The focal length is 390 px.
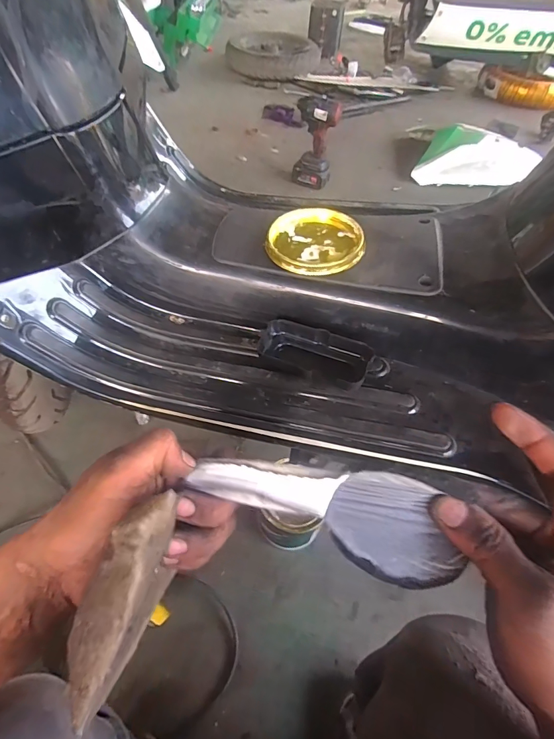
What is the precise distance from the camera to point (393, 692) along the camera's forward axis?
0.856 ft

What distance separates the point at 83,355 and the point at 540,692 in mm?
399

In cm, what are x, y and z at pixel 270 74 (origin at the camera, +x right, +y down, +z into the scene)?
(-2.9, -135.5, 178.1)

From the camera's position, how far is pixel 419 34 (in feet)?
3.848

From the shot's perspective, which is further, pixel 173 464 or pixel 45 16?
pixel 45 16

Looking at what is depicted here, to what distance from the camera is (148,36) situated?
1471 millimetres

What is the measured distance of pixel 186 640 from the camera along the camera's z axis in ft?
1.935

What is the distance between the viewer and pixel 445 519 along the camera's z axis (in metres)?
0.208

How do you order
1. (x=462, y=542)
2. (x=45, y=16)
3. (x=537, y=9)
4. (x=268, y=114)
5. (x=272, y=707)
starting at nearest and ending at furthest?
1. (x=462, y=542)
2. (x=45, y=16)
3. (x=272, y=707)
4. (x=537, y=9)
5. (x=268, y=114)

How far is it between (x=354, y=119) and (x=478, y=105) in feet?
2.148

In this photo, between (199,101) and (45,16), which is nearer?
(45,16)

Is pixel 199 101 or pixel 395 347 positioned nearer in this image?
pixel 395 347

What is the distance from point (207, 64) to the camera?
1.716 metres

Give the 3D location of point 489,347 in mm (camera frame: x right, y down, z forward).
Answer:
(191, -19, 348)

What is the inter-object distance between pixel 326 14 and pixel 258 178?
1.224 meters

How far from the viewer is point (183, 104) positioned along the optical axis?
5.612ft

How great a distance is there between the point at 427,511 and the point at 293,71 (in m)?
2.142

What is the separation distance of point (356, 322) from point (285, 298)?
78 millimetres

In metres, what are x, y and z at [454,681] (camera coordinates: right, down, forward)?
(0.110, 0.194, 0.240)

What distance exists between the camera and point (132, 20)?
1.399m

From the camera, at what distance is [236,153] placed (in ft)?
4.641

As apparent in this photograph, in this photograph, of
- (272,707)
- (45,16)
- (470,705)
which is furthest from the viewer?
(272,707)

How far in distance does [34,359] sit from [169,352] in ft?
0.399
